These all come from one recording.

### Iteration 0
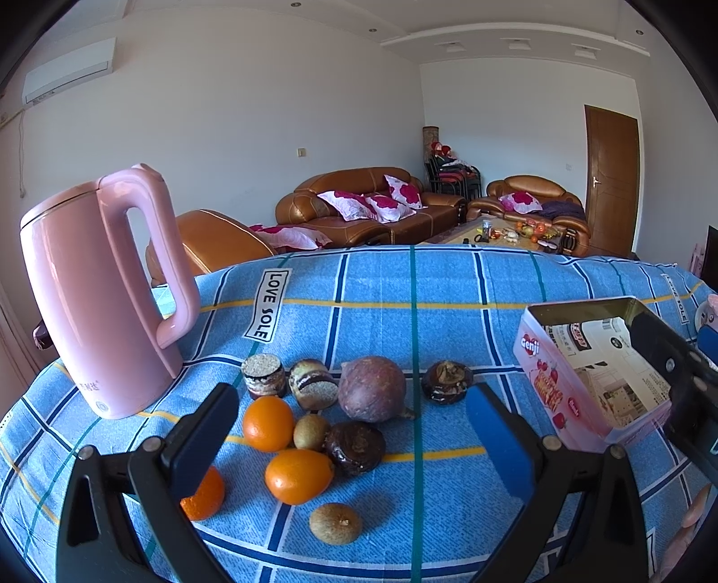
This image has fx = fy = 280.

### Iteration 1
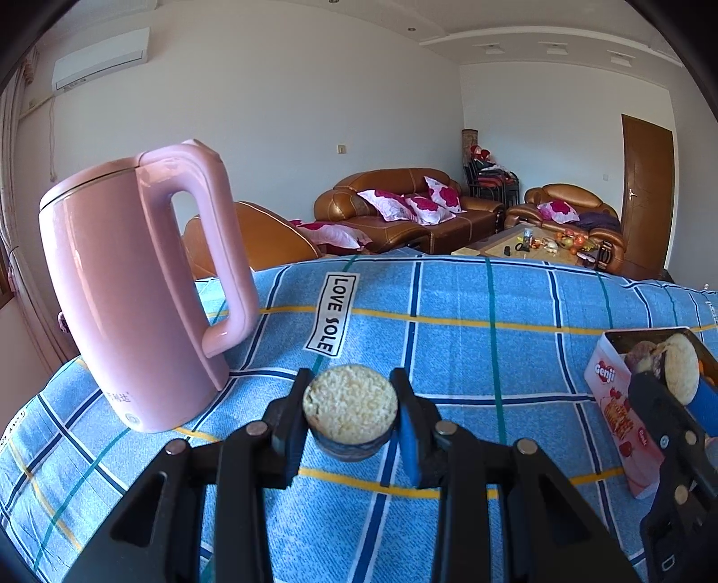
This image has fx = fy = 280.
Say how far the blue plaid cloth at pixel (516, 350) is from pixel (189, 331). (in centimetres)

28.5

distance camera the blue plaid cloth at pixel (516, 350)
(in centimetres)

21.9

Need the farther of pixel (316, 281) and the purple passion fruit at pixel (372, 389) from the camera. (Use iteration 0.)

pixel (316, 281)

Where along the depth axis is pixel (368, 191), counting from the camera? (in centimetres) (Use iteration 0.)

264.2

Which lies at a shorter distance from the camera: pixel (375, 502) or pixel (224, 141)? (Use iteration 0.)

pixel (375, 502)

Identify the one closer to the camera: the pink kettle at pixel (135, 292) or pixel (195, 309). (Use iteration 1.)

pink kettle at pixel (135, 292)

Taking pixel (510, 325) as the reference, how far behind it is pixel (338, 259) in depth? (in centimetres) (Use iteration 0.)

6.6

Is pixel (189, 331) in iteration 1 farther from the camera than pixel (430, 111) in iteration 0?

No.

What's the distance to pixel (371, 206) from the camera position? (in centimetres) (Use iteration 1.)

216.1

